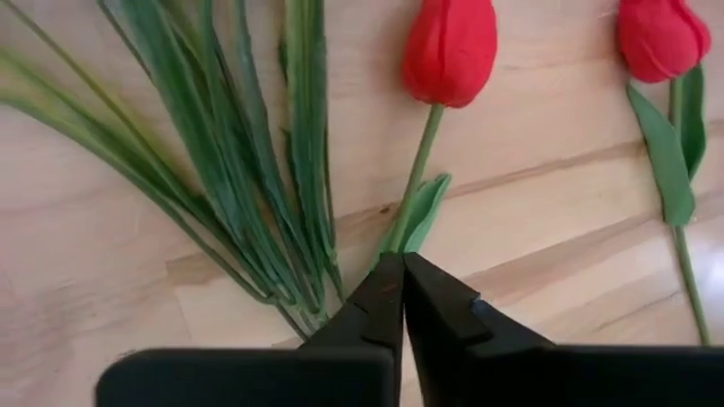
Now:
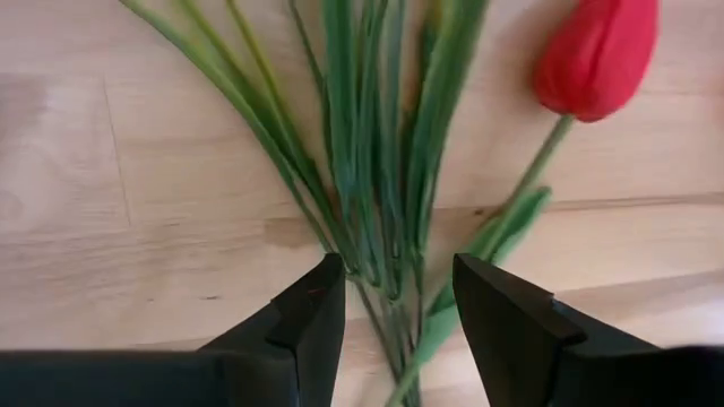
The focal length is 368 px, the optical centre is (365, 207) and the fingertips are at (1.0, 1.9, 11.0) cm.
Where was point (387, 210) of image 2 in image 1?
[285, 229]
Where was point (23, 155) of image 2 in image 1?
out of view
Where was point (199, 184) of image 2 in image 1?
[82, 242]
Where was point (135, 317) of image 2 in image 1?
[45, 391]
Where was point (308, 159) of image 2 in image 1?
[194, 195]
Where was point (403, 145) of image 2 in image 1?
[288, 164]
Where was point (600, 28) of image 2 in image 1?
[438, 22]
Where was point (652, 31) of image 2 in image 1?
[492, 16]
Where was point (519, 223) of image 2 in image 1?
[427, 212]
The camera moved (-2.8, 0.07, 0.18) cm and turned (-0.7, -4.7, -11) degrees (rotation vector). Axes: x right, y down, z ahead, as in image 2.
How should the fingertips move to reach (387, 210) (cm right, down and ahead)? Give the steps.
Match in image 1: (285, 229)
Lens distortion: small
Without the rotation = (285, 229) rotated by (0.7, 4.7, 11) degrees = (314, 212)
Disparity in x = 314 - 387 = -73 px
Pixels from centre = 314 - 365 = -51 px
Depth = (focal length · move right - pixels from centre · move ahead) / disparity = (368 · (-2.8) - (-51) · 0.18) / (-73) = (-1030.4 - (-9.18)) / (-73) = -1021.22 / (-73) = 14.0 cm
Right of the camera = (x - centre x) · depth / focal length = (387 - 365) · 14.0 / 368 = 0.8 cm
Down from the camera = (y - centre y) · depth / focal length = (210 - 207) · 14.0 / 368 = 0.1 cm
From the fingertips = (right, down, depth) - fingertips = (0.8, 0.1, 14.0) - (1.0, 1.9, 11.0) = (-0.2, -1.8, 3.0) cm
Between the fingers? no
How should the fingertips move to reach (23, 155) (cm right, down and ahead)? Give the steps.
Match in image 1: out of view, so can't triangulate
Depth ≈ 11.6 cm
Right of the camera = (x - centre x) · depth / focal length = (23 - 365) · 11.6 / 368 = -10.8 cm
Down from the camera = (y - centre y) · depth / focal length = (155 - 207) · 11.6 / 368 = -1.6 cm
From the fingertips = (right, down, depth) - fingertips = (-10.8, -1.6, 11.6) - (1.0, 1.9, 11.0) = (-11.8, -3.5, 0.6) cm
Between the fingers? no
